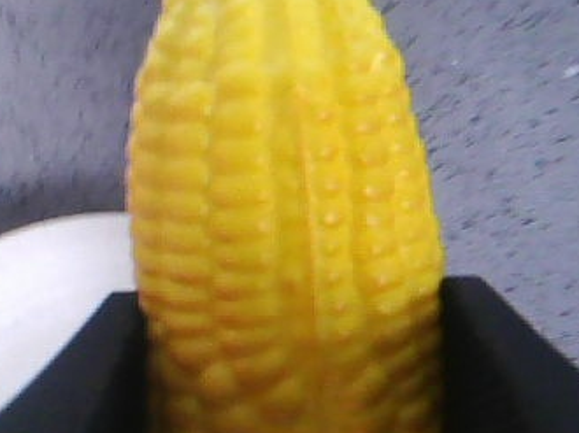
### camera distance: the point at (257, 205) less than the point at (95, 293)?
Yes

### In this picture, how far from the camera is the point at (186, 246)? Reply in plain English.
Close to 3.9 inches.

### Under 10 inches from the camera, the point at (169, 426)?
Yes

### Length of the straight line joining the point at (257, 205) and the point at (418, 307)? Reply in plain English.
Best guess: 1.0 inches.

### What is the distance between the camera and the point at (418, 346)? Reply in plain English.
That's 4.1 inches.

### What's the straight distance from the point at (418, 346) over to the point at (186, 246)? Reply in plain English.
I'd say 1.2 inches.

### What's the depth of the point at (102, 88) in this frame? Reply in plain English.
It's roughly 11.4 inches from the lens.

